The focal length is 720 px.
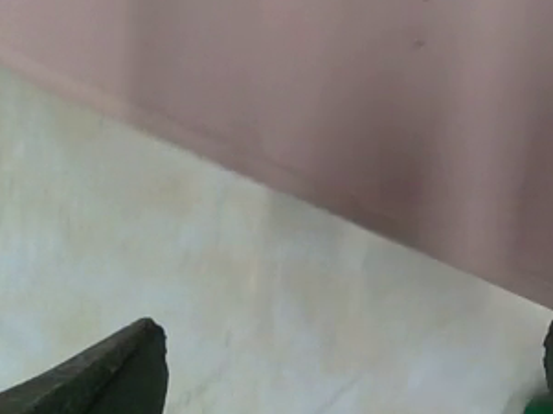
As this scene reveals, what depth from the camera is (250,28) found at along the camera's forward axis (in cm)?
13.4

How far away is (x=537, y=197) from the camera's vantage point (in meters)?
0.13

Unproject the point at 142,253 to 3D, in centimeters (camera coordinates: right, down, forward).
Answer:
(-4.2, 1.5, 23.5)

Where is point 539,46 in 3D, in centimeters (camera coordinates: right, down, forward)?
(4.6, -2.8, 12.2)

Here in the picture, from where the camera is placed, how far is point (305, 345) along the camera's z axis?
0.23 m

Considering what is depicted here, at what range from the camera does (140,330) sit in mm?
138

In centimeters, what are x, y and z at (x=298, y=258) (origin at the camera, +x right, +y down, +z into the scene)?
(0.7, 1.6, 22.6)

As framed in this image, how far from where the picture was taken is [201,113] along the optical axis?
14.0 centimetres

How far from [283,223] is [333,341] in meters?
0.04

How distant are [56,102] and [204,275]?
6.8cm

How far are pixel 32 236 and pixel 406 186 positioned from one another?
147 mm

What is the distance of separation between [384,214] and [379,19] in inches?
1.41

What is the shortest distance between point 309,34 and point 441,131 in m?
0.03

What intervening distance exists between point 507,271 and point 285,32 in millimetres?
61

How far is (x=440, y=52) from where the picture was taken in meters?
0.13

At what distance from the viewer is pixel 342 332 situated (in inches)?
9.03

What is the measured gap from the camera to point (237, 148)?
5.52 inches

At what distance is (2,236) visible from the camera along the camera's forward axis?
242 millimetres
